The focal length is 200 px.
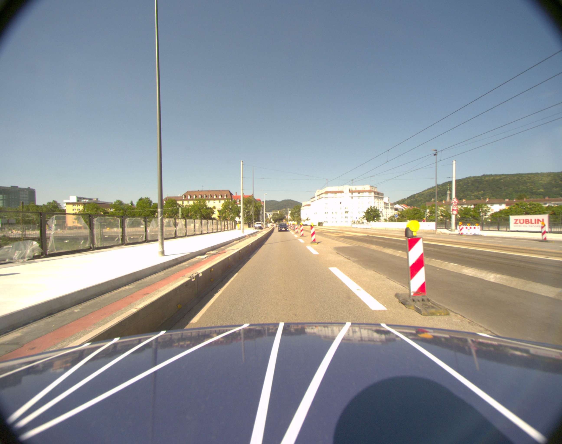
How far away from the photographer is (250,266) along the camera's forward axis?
765cm

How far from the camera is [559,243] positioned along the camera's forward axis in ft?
46.9

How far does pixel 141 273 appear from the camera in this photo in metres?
6.27

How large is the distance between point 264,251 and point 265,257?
2181 millimetres

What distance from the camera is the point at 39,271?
6.31 m

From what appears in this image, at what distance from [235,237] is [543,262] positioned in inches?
766

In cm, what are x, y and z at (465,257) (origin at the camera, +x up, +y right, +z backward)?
(-126, 702, -755)

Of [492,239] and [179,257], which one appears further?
[492,239]

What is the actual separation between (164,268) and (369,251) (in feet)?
31.2

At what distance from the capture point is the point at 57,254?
8.55 meters

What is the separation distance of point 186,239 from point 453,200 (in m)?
32.9

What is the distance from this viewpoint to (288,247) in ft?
43.3

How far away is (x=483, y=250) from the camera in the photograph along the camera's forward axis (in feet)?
30.5

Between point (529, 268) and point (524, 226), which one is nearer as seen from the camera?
point (529, 268)

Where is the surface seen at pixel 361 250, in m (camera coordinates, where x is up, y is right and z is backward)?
(-1.42, 4.35, -10.75)

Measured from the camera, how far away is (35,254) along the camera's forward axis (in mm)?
7795

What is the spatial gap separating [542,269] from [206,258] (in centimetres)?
1218

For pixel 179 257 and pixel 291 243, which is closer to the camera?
pixel 179 257

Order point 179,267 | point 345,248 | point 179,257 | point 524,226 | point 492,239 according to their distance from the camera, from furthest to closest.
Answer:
point 524,226 > point 492,239 > point 345,248 > point 179,257 > point 179,267

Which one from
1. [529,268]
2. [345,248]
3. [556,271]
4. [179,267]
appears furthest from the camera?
[345,248]

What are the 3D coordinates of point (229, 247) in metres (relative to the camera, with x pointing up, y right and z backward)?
(-1.73, -3.95, -14.93)

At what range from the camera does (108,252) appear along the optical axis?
1036 centimetres

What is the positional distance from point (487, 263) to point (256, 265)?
308 inches
